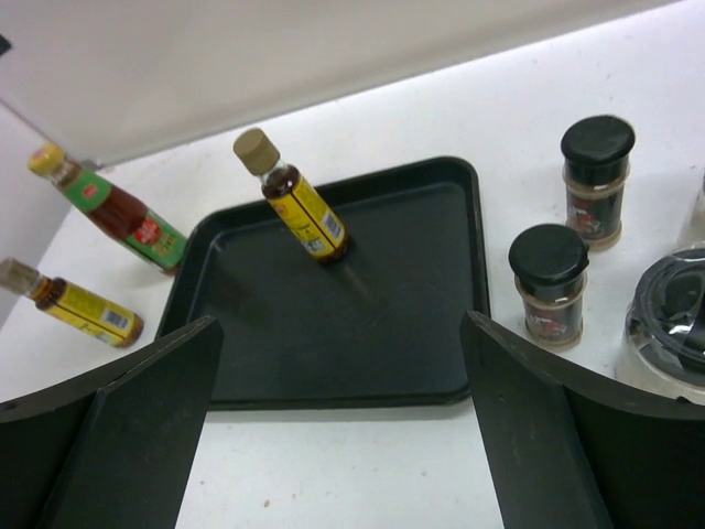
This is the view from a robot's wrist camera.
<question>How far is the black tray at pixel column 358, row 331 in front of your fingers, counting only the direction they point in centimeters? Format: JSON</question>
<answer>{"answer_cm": 12.5}</answer>
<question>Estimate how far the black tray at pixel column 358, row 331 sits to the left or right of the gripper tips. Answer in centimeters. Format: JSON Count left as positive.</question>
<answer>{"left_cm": -1.0}</answer>
